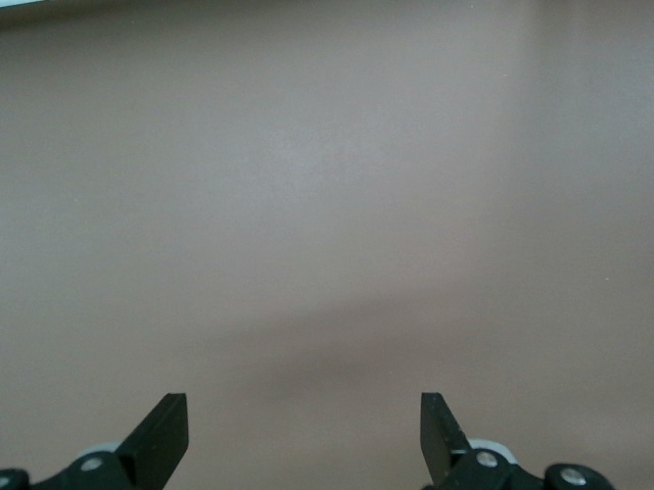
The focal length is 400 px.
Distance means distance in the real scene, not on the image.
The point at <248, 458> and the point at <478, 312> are 43.9 cm apart.
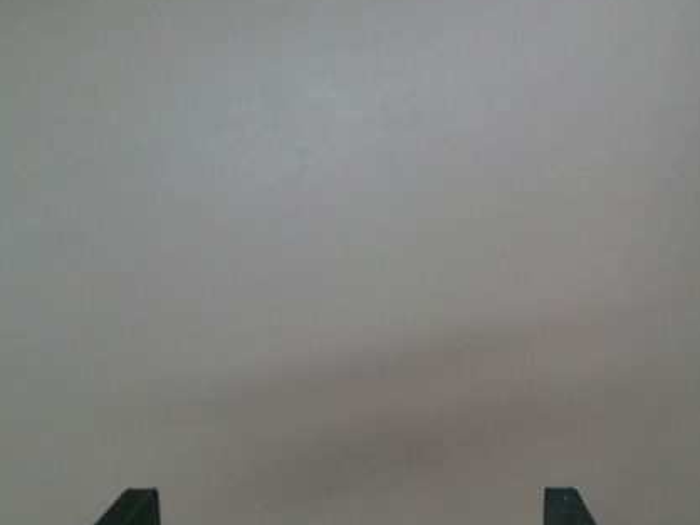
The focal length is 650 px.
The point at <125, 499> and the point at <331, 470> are 49.7 cm apart.
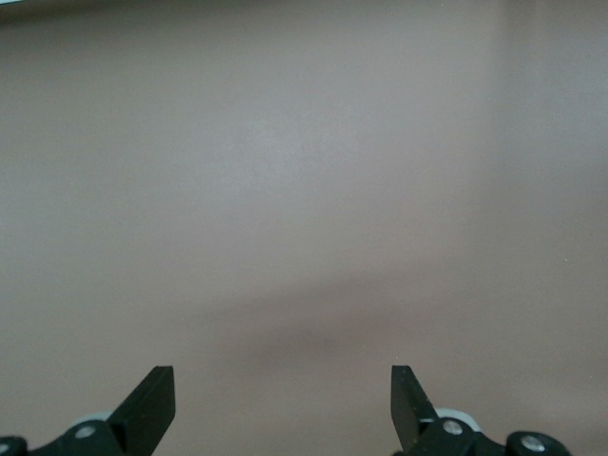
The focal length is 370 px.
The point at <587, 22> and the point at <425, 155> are 33.8 cm apart.
